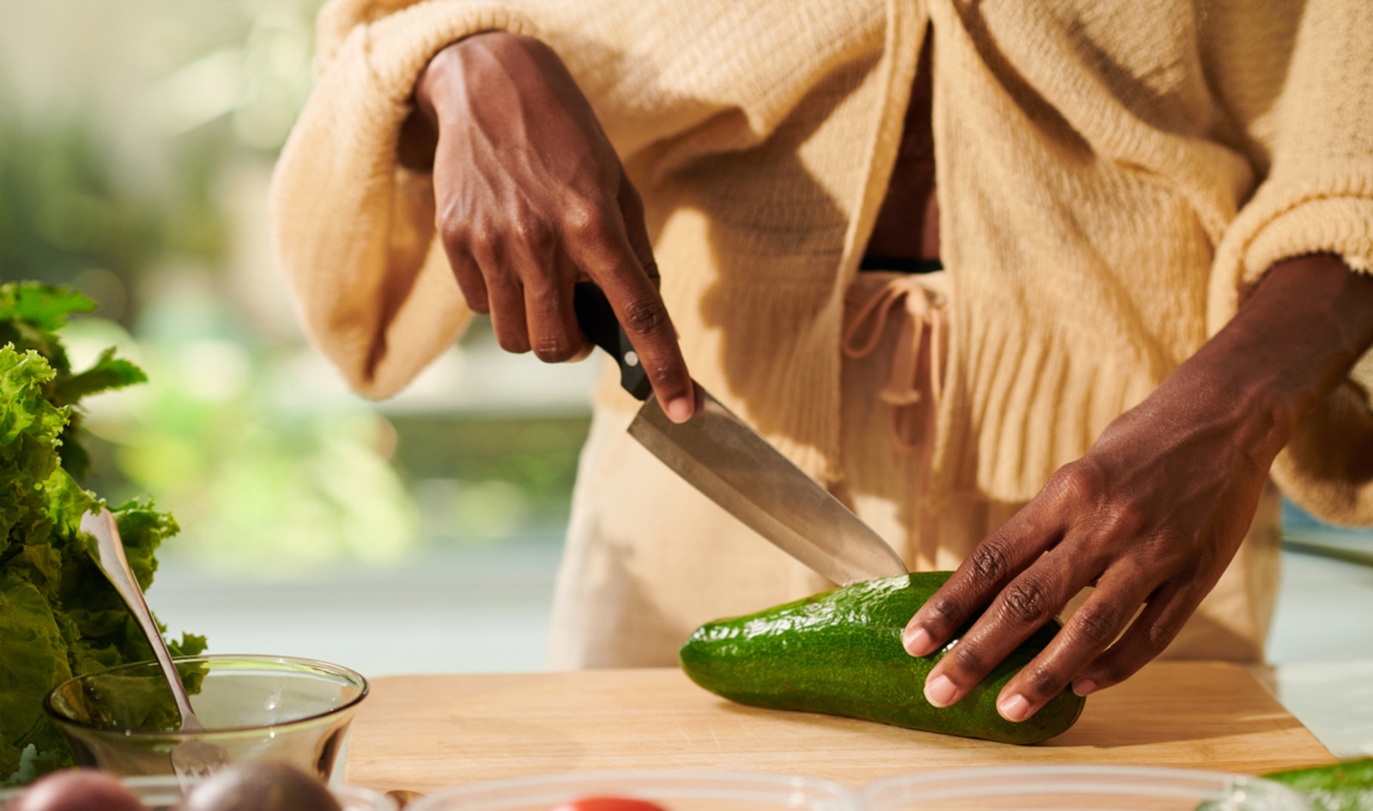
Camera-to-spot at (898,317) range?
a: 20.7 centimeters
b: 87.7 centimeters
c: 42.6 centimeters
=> b
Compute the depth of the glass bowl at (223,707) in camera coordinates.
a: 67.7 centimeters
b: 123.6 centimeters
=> a
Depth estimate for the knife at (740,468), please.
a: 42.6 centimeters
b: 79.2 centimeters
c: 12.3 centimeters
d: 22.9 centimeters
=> b
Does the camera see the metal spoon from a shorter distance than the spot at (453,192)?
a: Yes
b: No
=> a
